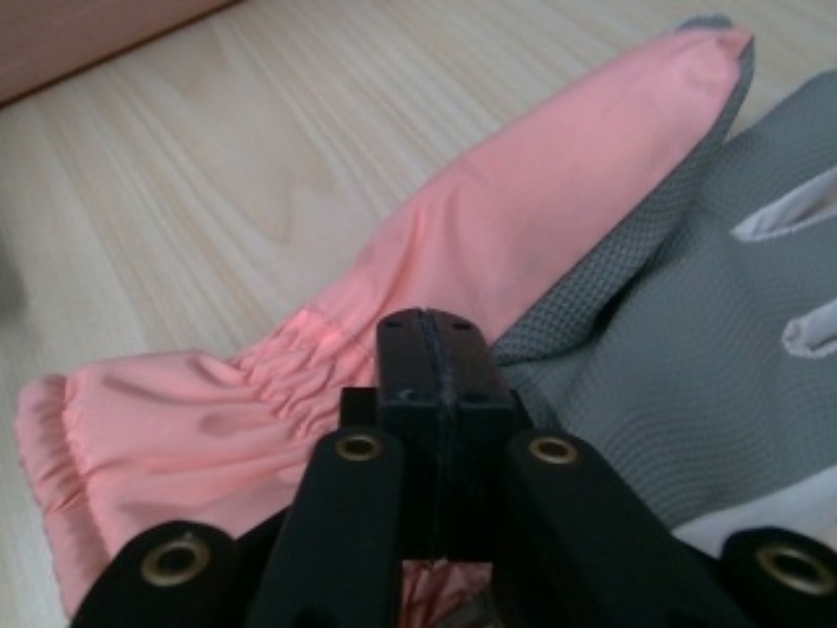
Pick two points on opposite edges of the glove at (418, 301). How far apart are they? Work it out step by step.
True span ≈ 14.3 cm
Edge pixels: (42, 511), (726, 131)
Span in pixels = √((726 − 42)² + (511 − 131)²) = 782 px
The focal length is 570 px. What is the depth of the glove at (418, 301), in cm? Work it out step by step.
Depth = focal length × true span / span in pixels = 570 × 14.3 / 782 = 10.4 cm
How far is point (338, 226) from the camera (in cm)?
17.1
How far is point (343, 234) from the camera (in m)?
0.170
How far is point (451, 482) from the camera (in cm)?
7.4
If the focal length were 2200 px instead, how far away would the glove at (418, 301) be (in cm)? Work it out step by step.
Depth = focal length × true span / span in pixels = 2200 × 14.3 / 782 = 40.2 cm
